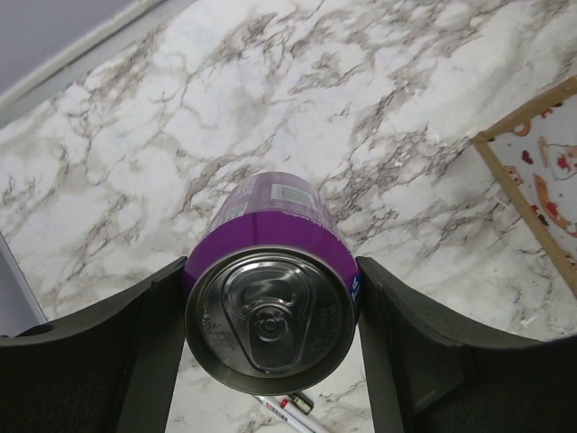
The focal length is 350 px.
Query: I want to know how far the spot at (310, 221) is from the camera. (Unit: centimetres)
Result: 11.7 centimetres
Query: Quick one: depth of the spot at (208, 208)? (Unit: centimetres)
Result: 42.0 centimetres
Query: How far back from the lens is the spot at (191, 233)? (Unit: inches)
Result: 16.6 inches
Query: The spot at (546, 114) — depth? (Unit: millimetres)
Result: 287 millimetres
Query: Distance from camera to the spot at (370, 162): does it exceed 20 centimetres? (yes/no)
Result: Yes
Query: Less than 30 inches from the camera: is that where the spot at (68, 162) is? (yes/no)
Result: Yes
